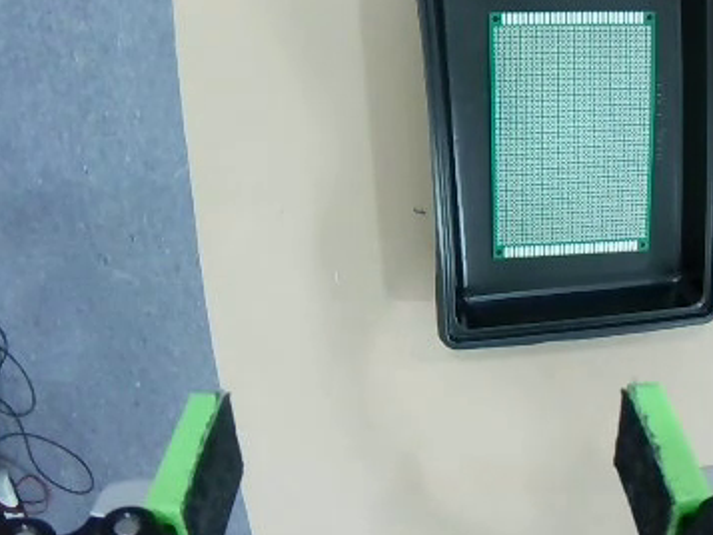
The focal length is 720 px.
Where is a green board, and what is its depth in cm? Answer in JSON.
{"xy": [572, 72], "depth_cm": 33.0}
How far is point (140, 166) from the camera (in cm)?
124.2
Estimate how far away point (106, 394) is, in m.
1.37
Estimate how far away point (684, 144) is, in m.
0.33
